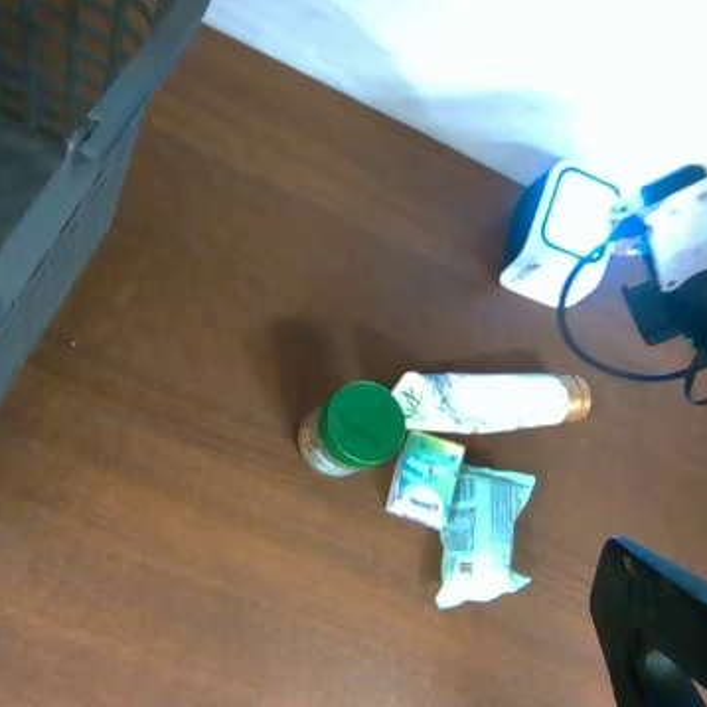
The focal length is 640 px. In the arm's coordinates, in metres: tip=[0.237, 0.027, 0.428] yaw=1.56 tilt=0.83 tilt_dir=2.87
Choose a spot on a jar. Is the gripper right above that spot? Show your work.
Jar: pixel (352, 431)
Where the gripper would land: (128, 578)
Error right in the picture: about 0.158 m
Error up in the picture: about 0.111 m
Picture right, in the arm's axes = (cos(yaw), sin(yaw)) = (cos(1.56), sin(1.56)) = (0.011, 1.000)
Picture up, in the arm's axes = (-sin(yaw), cos(yaw)) = (-1.000, 0.011)
Move = error right * picture right + error up * picture up = 0.158 * (0.011, 1.000) + 0.111 * (-1.000, 0.011) = (-0.109, 0.159) m
New position = tip + move = (0.237, 0.027) + (-0.109, 0.159) = (0.128, 0.186) m
Distance to move = sqrt((-0.109)^2 + 0.159^2) = 0.193 m
Lined up (within 0.02 m)? 0.193 >= 0.02, so no
